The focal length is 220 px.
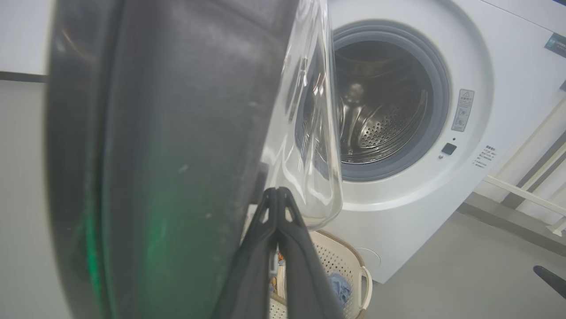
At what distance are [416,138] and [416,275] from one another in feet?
1.760

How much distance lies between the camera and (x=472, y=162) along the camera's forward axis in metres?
0.426

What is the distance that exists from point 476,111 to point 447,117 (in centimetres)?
4.8

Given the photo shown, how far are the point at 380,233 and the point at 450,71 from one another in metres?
0.394

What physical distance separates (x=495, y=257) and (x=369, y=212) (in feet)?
2.897

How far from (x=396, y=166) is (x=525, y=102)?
24.6 centimetres

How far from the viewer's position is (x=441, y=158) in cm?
45.5

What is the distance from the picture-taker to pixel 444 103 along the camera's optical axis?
1.347 ft

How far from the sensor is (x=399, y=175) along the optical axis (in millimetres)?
495

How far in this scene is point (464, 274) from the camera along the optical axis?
2.544 feet

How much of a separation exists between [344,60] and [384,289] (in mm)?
644

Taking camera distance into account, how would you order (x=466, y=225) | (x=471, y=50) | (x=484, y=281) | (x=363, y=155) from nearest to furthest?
1. (x=471, y=50)
2. (x=363, y=155)
3. (x=484, y=281)
4. (x=466, y=225)

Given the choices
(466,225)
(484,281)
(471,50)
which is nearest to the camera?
(471,50)

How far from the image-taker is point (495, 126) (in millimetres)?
391

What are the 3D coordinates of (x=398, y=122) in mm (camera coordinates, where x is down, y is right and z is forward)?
(-69, 250, 470)

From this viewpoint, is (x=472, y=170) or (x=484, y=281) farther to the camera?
(x=484, y=281)

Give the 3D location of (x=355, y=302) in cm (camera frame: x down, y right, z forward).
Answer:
(32.7, 16.1, 47.2)

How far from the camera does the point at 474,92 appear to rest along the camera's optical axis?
388 mm

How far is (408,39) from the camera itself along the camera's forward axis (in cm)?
38.7

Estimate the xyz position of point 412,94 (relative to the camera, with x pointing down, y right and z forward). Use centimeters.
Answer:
(-12.0, 26.1, 43.3)

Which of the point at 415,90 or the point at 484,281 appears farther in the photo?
the point at 484,281

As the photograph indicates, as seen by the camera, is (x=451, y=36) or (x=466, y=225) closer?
(x=451, y=36)

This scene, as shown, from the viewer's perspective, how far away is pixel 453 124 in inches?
16.65
